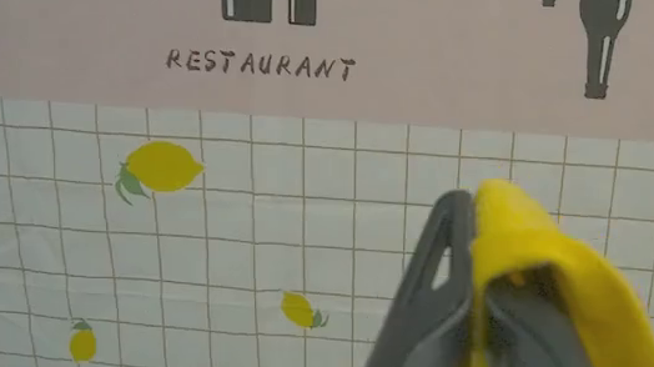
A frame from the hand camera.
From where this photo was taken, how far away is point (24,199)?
26.0 in
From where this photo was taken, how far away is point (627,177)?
20.5 in
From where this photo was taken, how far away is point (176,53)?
23.0 in
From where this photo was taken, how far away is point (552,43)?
19.9 in
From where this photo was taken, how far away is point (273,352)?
25.6 in
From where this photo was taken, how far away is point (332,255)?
23.8 in
